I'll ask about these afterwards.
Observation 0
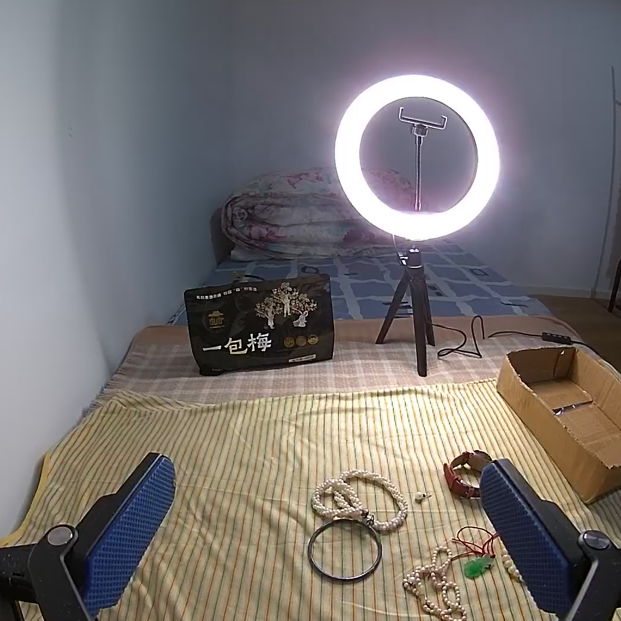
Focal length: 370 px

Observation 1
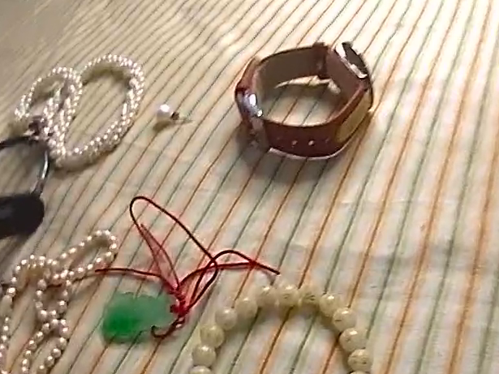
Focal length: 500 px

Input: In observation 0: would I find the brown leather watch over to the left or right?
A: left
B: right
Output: B
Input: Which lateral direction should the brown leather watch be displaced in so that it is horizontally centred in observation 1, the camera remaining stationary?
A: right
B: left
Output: B
